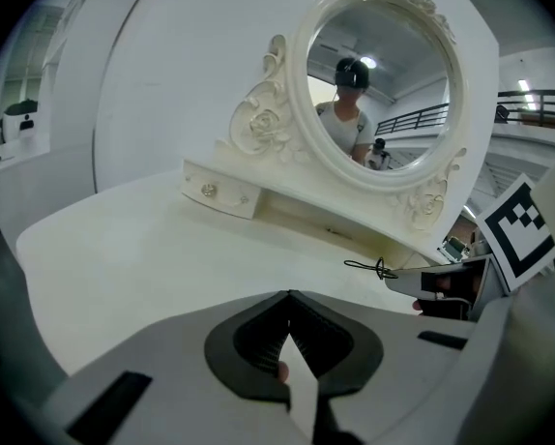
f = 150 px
checking depth order, point (220, 221) or point (397, 210) nearer the camera? Return JSON. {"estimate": "point (220, 221)"}
From the camera's viewpoint, is point (261, 114) closer in than point (189, 241)? Return JSON. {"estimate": false}
Depth check: which is nearer the camera, point (156, 224) or point (179, 109)? Return JSON. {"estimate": "point (156, 224)"}
In this picture, how far from the camera is point (411, 179)? (Unit: cm) Return JSON. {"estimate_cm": 28.0}
Point (189, 241) from point (156, 224), distance? (Unit: cm) Return JSON. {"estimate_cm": 6.2}
